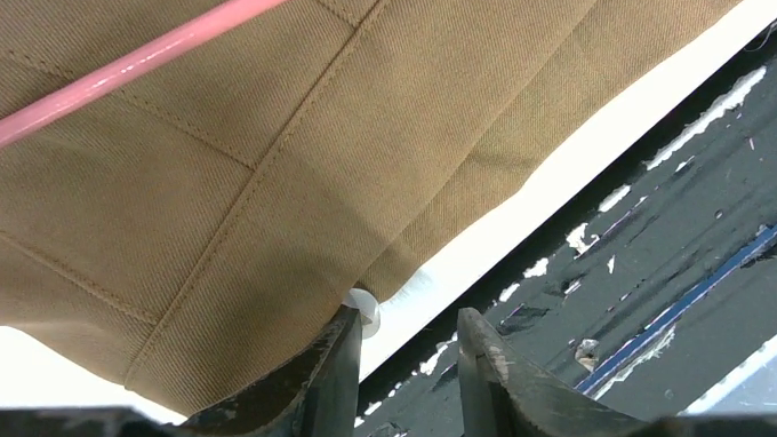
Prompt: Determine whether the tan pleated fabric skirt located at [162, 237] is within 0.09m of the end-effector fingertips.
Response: Yes

